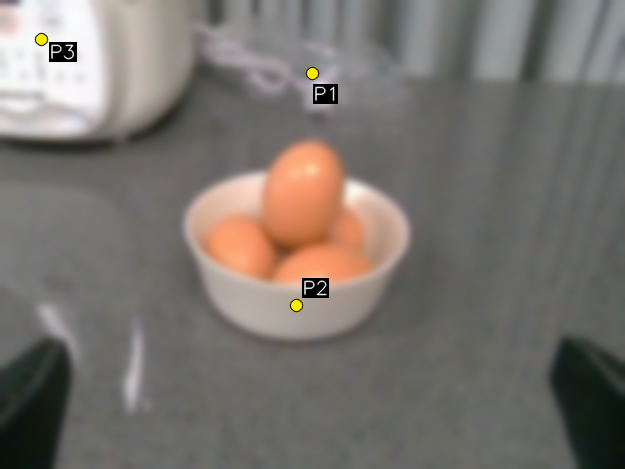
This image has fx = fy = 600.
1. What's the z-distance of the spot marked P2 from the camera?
28.2cm
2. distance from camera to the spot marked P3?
42.1cm
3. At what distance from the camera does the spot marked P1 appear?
59.3cm
